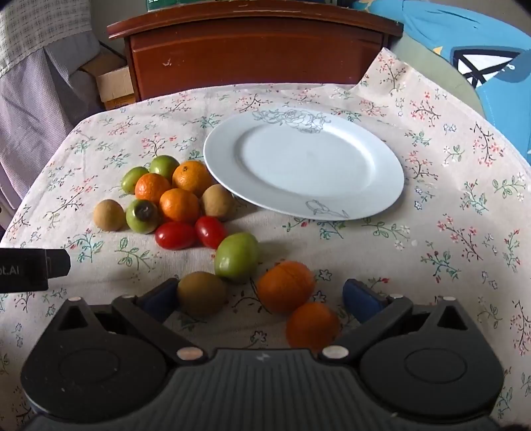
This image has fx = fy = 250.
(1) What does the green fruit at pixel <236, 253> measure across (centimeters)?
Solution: approximately 2.8 cm
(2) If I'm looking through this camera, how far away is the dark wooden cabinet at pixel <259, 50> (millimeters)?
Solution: approximately 331 mm
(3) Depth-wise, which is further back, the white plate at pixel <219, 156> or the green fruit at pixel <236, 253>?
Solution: the white plate
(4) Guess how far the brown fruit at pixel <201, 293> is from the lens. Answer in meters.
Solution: approximately 0.132 m
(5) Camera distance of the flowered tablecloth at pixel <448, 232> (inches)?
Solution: approximately 7.3 in
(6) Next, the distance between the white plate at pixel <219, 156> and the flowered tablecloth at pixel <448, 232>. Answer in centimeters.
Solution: approximately 23.4 cm
